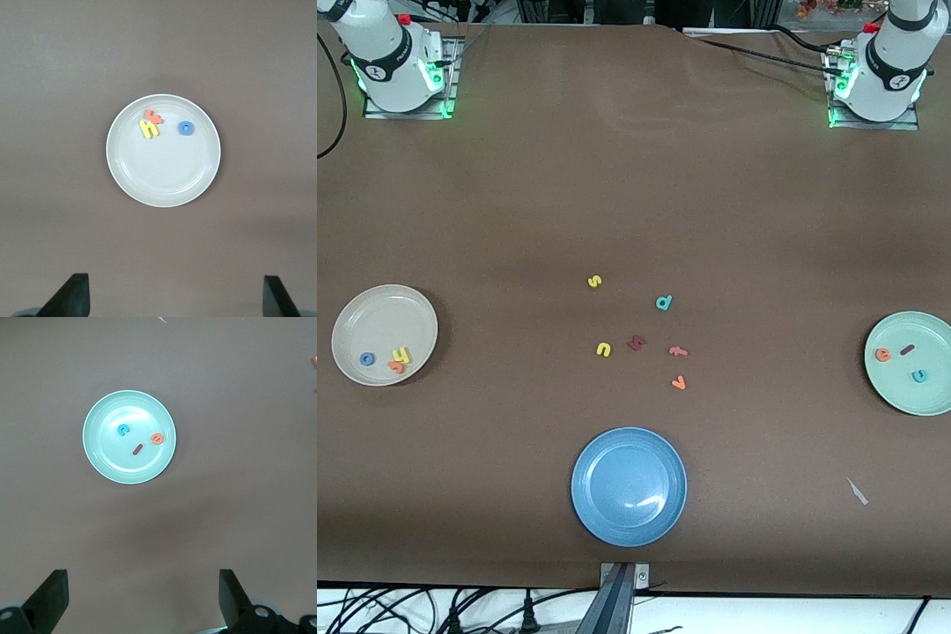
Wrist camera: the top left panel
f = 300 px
Query: Does the ray from the fingers go within 36 millimetres of the beige plate at 164,172?
Result: No
Query: With 300 millimetres more along my pointing direction, would I still be short of the beige plate at 164,172?
Result: Yes
